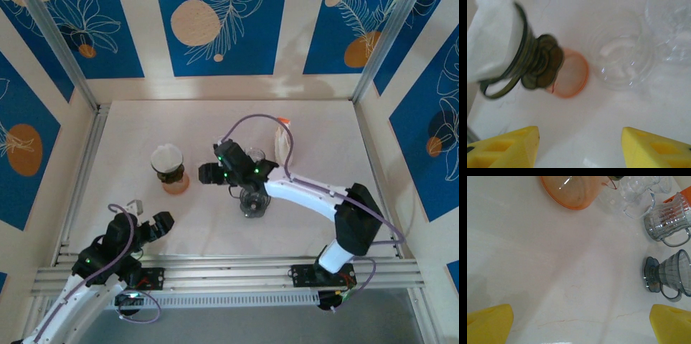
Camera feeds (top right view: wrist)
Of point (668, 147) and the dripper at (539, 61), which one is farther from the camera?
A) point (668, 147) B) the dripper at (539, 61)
B
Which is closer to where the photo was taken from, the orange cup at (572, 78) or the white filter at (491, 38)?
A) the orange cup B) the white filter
B
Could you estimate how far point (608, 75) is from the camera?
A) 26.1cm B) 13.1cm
A
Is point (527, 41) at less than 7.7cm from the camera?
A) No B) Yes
A
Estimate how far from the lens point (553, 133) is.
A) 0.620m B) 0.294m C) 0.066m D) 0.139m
B
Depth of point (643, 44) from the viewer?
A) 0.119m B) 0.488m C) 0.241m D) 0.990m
C
